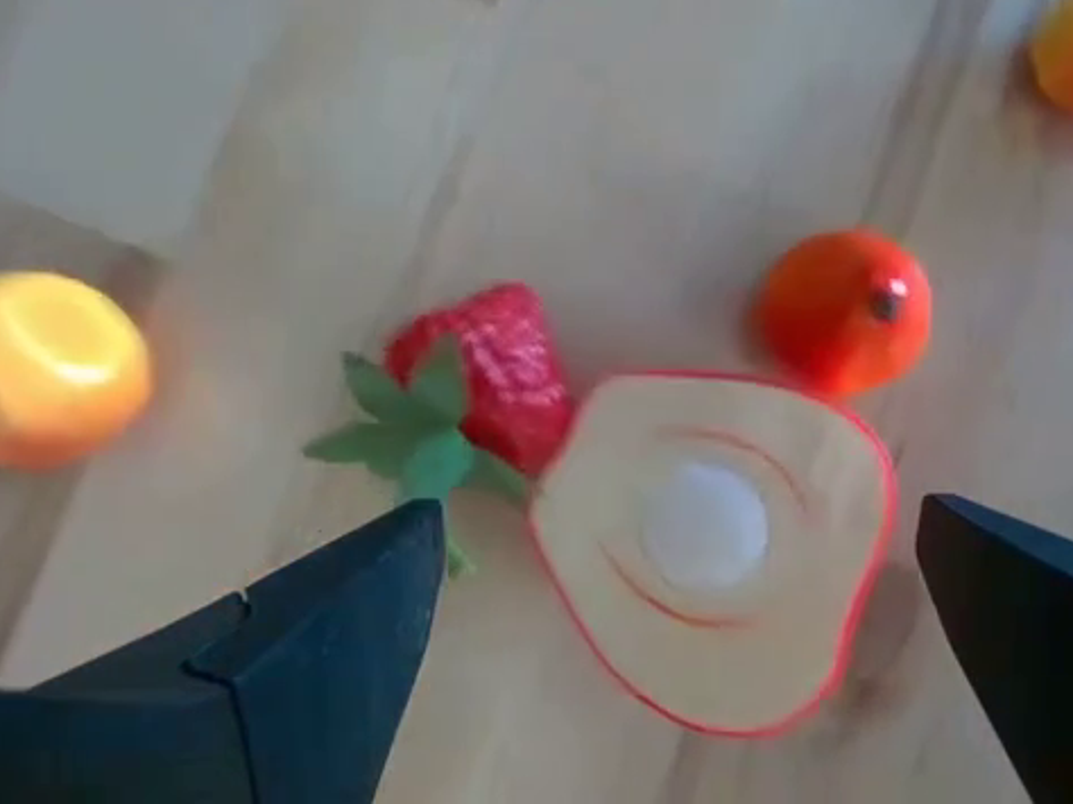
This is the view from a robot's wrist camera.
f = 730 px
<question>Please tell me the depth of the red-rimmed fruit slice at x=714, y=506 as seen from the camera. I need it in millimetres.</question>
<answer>The distance from the camera to the red-rimmed fruit slice at x=714, y=506 is 114 mm.</answer>
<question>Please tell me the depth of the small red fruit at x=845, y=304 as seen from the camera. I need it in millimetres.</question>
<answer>The distance from the camera to the small red fruit at x=845, y=304 is 123 mm.</answer>
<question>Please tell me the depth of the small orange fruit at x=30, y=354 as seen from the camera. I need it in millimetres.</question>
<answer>The distance from the camera to the small orange fruit at x=30, y=354 is 112 mm.</answer>
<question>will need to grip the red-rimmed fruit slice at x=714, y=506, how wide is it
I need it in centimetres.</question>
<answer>The breadth of the red-rimmed fruit slice at x=714, y=506 is about 5 cm.</answer>
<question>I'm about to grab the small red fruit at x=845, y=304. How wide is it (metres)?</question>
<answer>The small red fruit at x=845, y=304 is roughly 0.03 m across.</answer>
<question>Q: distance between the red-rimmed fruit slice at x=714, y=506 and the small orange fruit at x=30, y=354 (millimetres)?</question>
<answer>A string stretched from the red-rimmed fruit slice at x=714, y=506 to the small orange fruit at x=30, y=354 would measure 108 mm.</answer>
